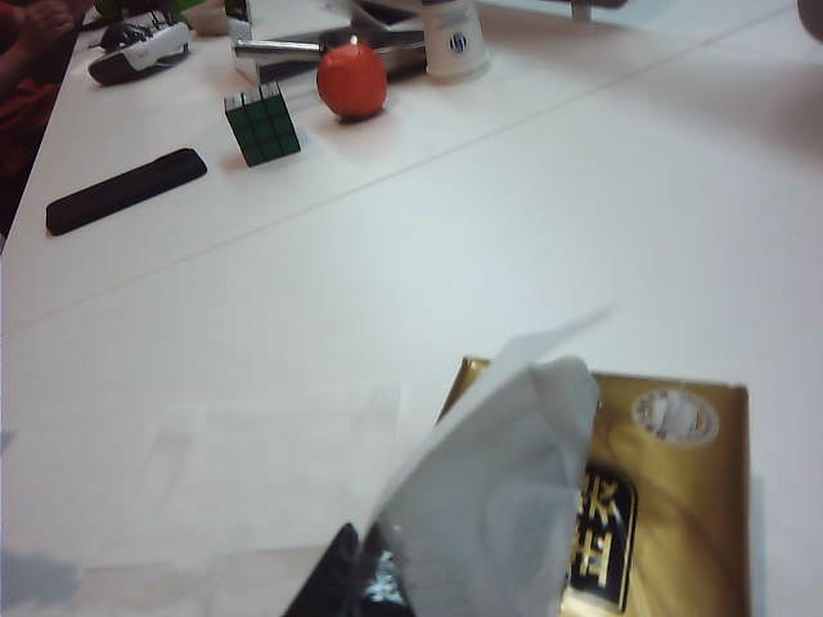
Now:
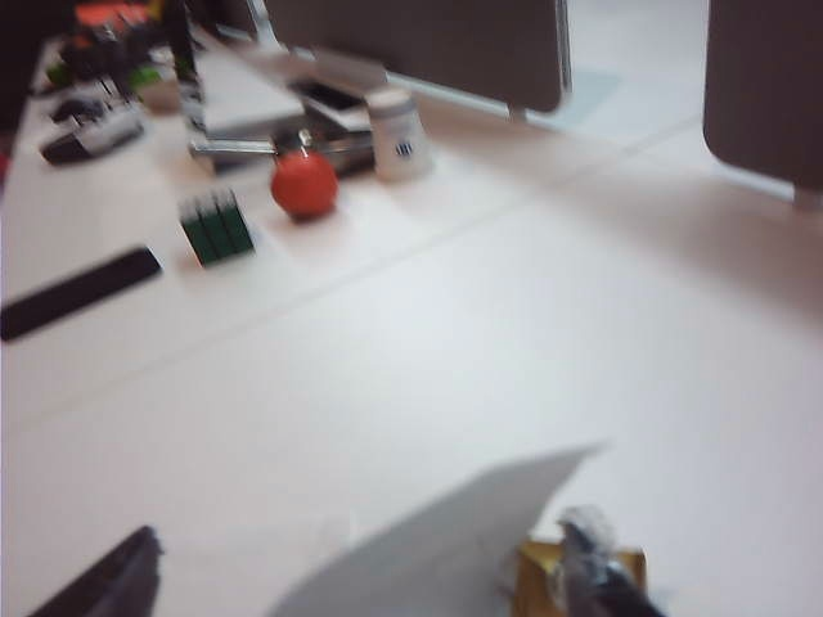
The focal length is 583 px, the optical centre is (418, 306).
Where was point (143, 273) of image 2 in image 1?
[188, 171]
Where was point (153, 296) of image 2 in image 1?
[198, 193]
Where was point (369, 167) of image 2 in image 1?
[421, 70]
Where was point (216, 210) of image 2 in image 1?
[261, 100]
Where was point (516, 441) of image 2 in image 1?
[578, 313]
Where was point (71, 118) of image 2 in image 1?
[119, 43]
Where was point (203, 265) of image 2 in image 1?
[249, 164]
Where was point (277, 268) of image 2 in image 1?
[323, 164]
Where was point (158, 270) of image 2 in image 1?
[204, 170]
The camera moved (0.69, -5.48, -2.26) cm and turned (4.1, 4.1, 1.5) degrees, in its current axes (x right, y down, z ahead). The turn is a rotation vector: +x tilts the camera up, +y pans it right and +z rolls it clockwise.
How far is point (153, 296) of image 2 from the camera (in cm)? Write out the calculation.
In image 1: (198, 193)
Lens distortion: small
With the camera's turn undone = (198, 193) rotated by (-4.1, -4.1, -1.5) degrees = (149, 239)
Parallax in y = 239 − 296 = -57 px
Pixels from centre = 239 − 306 = -67 px
Depth = (focal length × move down − pixels from centre × move ahead) / parallax = (583 × (-5.48) − (-67) × (-2.26)) / (-57) = (-3194.84 − 151.42) / (-57) = -3346.26 / (-57) = 58.7 cm
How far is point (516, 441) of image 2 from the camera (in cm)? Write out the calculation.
In image 1: (578, 313)
Lens distortion: small
With the camera's turn undone = (578, 313) rotated by (-4.1, -4.1, -1.5) degrees = (535, 351)
Parallax in y = 351 − 441 = -90 px
Pixels from centre = 351 − 306 = 45 px
Depth = (focal length × move down − pixels from centre × move ahead) / parallax = (583 × (-5.48) − 45 × (-2.26)) / (-90) = (-3194.84 − (-101.7)) / (-90) = -3093.14 / (-90) = 34.4 cm
